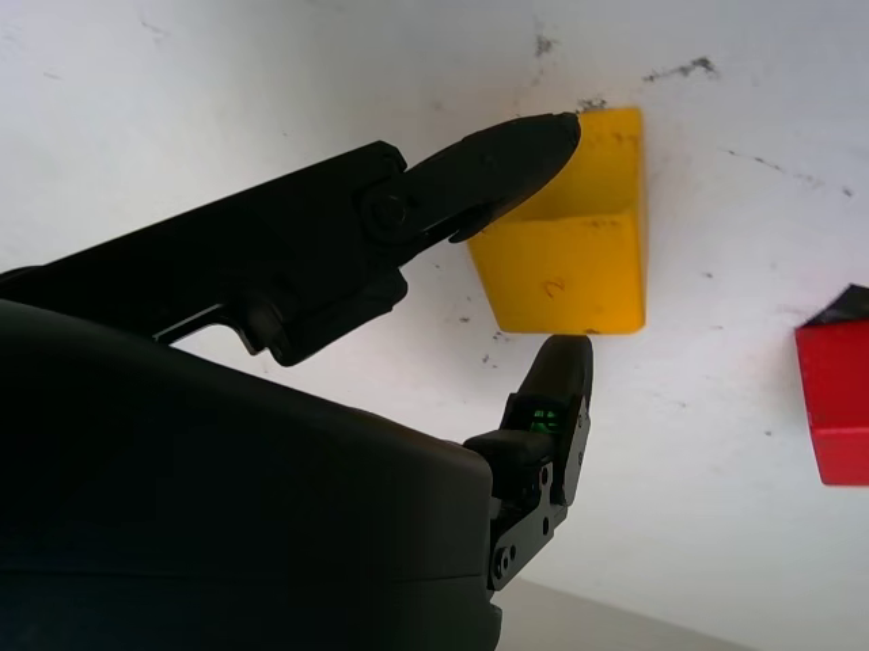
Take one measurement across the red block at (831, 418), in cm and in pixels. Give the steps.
True span ≈ 7.0 cm
Opposite edges: (831, 304), (831, 486)
Span in the image = 486 - 304 = 182 px
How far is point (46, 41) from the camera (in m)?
0.192
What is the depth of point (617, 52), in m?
0.145
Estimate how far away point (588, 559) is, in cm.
53.4
